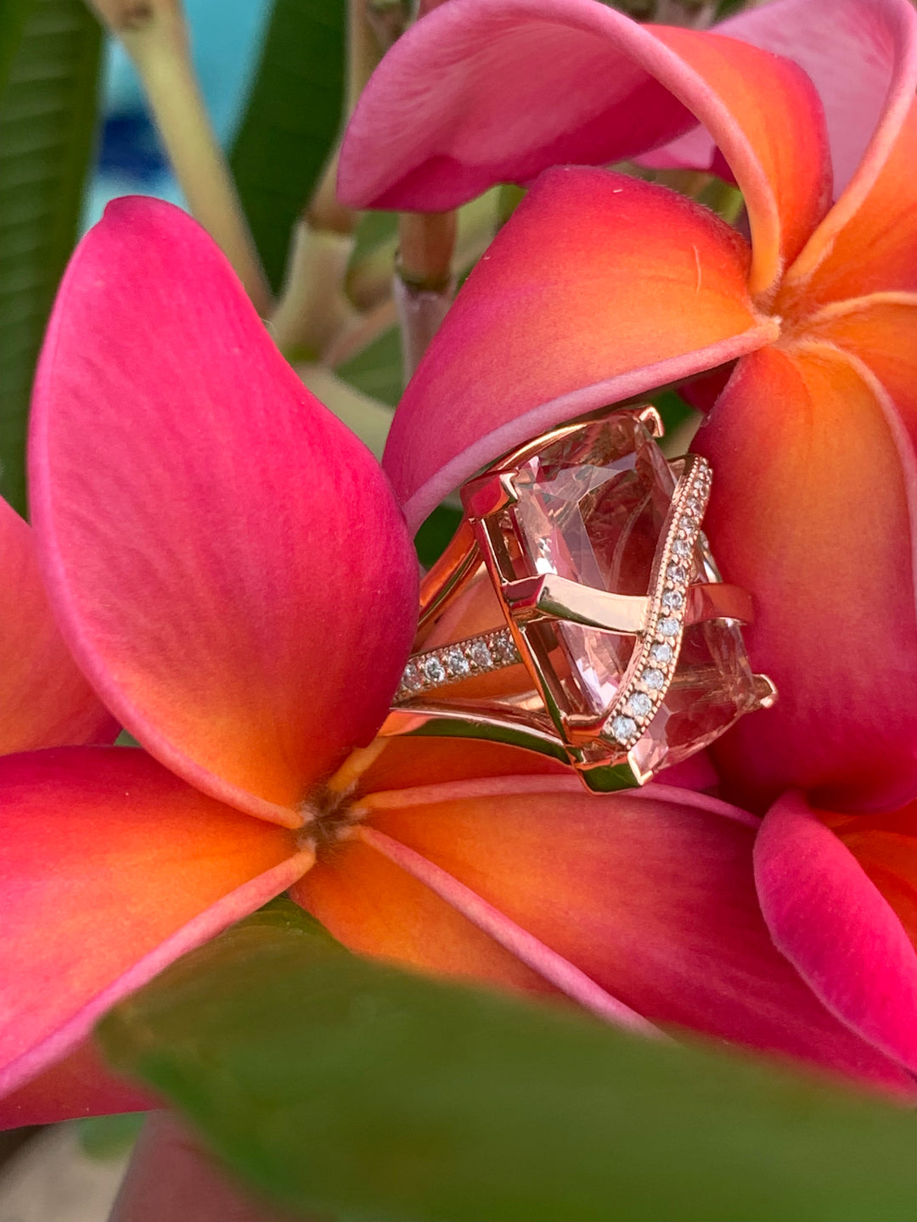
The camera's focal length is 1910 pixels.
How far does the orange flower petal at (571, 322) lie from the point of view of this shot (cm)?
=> About 9.2 cm
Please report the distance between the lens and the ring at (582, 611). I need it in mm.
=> About 95 mm
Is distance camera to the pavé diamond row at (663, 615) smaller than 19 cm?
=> Yes
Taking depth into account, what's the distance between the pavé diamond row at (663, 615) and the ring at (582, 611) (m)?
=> About 0.005 m
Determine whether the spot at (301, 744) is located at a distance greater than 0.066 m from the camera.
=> Yes
